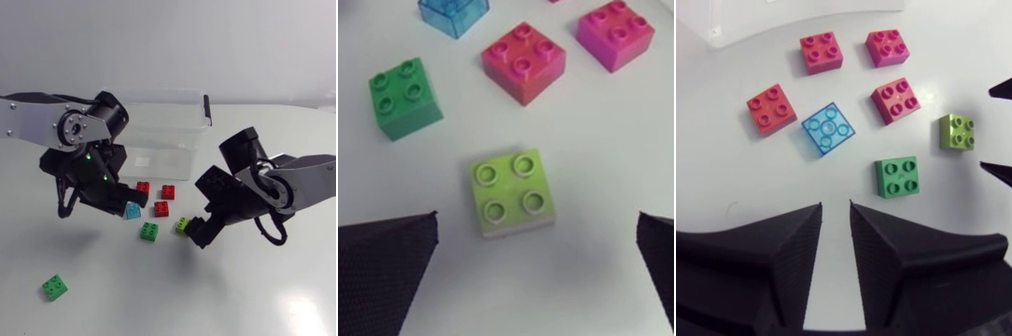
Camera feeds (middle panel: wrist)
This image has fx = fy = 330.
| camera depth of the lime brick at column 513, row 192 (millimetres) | 134 |
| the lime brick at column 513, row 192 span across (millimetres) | 31 |
